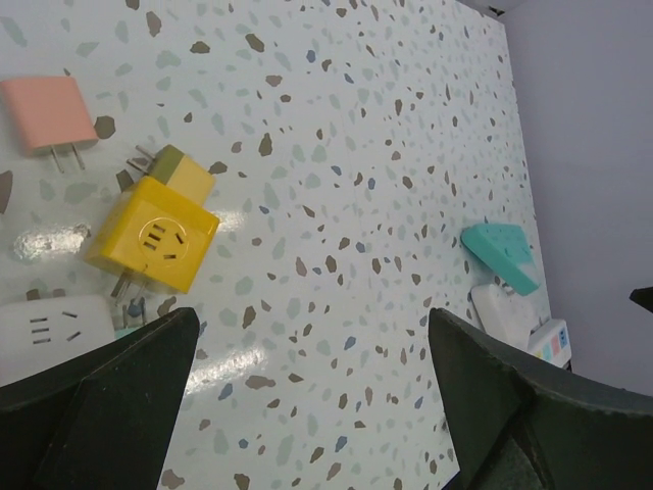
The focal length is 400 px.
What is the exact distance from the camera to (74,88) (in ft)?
0.846

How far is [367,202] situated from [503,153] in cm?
39.2

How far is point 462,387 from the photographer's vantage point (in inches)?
4.30

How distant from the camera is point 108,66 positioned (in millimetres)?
296

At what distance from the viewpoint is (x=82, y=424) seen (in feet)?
0.261

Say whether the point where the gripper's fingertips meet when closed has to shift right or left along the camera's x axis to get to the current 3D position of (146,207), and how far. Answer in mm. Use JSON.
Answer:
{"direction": "left", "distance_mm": 109}

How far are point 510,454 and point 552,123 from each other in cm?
85.1

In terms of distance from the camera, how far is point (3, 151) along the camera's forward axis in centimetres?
25.0

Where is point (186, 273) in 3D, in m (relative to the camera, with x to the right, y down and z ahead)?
(-0.097, 0.016, 0.263)

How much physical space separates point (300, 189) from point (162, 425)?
1.021ft

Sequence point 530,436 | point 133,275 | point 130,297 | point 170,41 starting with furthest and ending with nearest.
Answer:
point 170,41
point 130,297
point 133,275
point 530,436

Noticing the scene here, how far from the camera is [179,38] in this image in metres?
0.335

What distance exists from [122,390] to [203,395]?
24.7 cm

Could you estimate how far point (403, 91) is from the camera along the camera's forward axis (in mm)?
539

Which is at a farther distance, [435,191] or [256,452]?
[435,191]

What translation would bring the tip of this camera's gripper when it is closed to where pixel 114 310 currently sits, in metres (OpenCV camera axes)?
(-0.148, 0.020, 0.135)

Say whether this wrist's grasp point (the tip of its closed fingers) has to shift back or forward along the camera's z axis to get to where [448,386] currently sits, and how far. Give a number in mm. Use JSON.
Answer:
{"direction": "back", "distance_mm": 26}

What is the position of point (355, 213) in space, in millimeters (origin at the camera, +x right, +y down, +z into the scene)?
(26, -39, 456)

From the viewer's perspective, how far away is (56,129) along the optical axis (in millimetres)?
248

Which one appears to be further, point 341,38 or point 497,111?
point 497,111

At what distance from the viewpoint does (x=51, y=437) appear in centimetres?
7.1

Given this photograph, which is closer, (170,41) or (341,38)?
(170,41)

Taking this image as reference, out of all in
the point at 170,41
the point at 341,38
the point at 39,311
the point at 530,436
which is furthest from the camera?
the point at 341,38

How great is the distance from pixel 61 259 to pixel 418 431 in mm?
432

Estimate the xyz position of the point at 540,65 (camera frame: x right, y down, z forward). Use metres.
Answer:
(0.409, -0.360, 0.777)

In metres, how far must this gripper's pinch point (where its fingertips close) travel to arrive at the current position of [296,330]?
0.247

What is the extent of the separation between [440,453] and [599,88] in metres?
0.684
